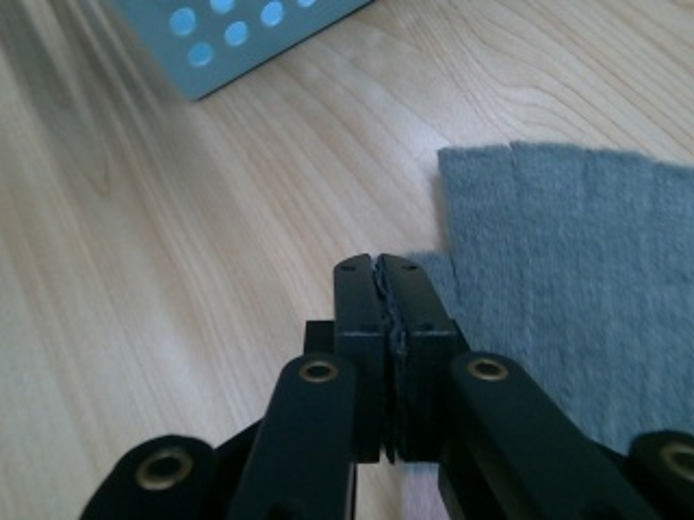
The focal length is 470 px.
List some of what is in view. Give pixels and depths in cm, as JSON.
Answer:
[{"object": "grey glove", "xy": [593, 282], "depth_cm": 14.5}]

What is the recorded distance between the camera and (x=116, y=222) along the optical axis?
0.571 feet

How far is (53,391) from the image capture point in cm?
15.7

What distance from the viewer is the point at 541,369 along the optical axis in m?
0.136

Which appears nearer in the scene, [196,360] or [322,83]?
[196,360]

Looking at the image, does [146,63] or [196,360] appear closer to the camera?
[196,360]

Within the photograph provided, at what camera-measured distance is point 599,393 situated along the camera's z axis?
0.434 feet

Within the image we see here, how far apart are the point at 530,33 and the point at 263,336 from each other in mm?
154

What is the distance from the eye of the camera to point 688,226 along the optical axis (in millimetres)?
152

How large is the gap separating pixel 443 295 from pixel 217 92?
121 mm

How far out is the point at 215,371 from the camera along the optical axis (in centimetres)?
15.4

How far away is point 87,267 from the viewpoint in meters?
0.170

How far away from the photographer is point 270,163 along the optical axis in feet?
0.578

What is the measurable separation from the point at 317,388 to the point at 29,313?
6.18 inches

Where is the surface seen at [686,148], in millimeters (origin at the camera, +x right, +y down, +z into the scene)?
(118, -39, 165)

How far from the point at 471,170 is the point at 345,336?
116mm

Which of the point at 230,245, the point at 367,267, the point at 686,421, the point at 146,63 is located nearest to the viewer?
the point at 367,267

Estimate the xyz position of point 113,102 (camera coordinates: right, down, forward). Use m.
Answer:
(-0.096, -0.065, 0.191)
